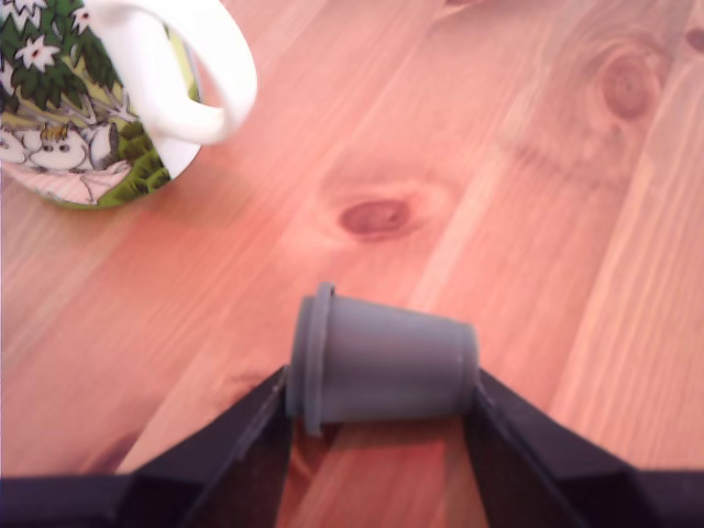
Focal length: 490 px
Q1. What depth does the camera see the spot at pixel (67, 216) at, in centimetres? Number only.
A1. 16.9

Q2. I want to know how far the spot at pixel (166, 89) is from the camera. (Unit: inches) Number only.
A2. 5.7

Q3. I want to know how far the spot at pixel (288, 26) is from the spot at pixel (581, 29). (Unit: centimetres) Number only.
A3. 11.9

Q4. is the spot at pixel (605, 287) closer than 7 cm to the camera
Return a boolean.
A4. False

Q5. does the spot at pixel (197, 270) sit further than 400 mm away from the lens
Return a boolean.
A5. False

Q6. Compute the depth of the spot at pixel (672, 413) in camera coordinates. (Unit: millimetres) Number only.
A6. 129

